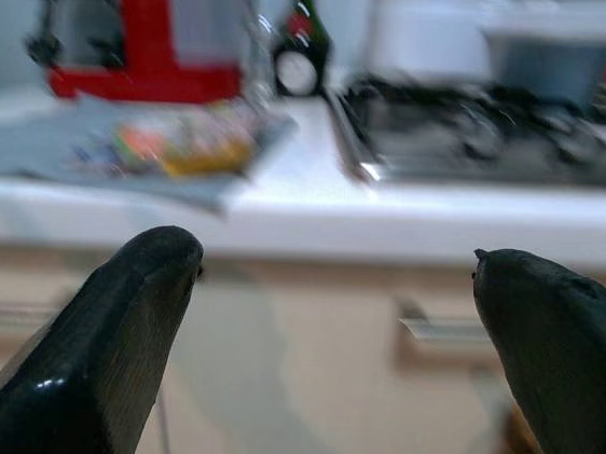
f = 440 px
> how far is it point (180, 46) to point (76, 302)
Give it in cm. Format: JSON
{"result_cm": 56.7}
> Next: point (121, 344) or point (277, 402), which is closer to the camera? Format: JSON
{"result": "point (121, 344)"}
> How far from the camera would you say point (173, 21) is? Give it in cm. Format: JSON
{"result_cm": 54.7}
> How distant is point (173, 21) from point (526, 317)? Give it in cm. Format: JSON
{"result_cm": 58.1}
